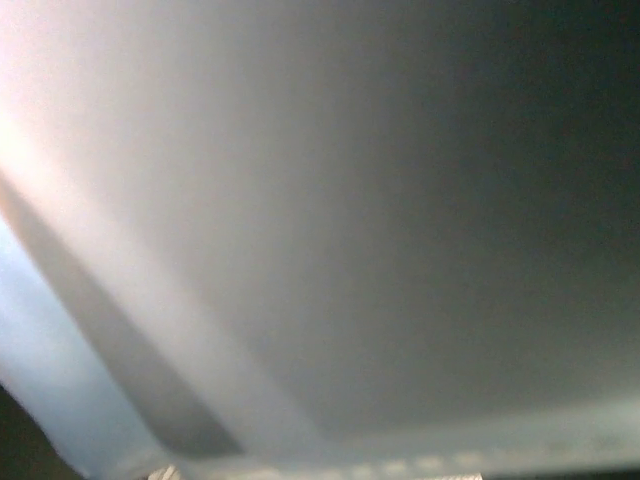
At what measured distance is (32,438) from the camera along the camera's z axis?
69 millimetres

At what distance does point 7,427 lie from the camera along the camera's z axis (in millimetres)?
64

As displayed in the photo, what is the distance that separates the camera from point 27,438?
6.8 cm

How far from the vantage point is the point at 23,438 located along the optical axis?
6.7 centimetres
